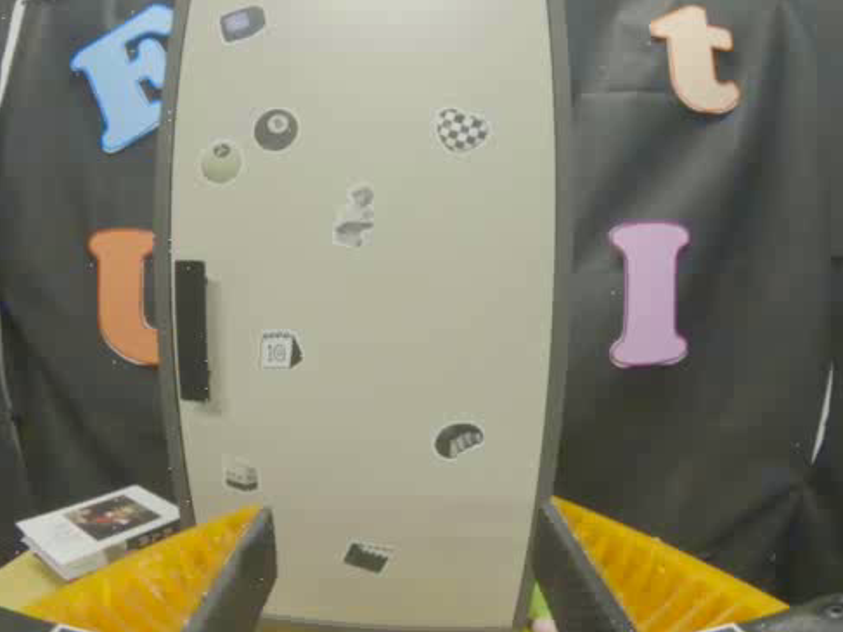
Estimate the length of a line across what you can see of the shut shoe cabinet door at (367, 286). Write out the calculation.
Real span ≈ 33.3 cm
Opposite edges: (162, 278), (568, 295)
Span in the image = √((568 - 162)² + (295 - 278)²) = 406 px
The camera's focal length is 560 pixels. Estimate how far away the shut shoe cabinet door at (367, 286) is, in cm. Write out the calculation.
Depth = focal length × real span / span in the image = 560 × 33.3 / 406 = 45.9 cm
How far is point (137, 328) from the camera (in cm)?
104.5
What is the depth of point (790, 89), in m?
0.854
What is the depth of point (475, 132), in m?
0.418
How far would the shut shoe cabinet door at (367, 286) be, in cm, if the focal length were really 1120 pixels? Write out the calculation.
Depth = focal length × real span / span in the image = 1120 × 33.3 / 406 = 91.9 cm
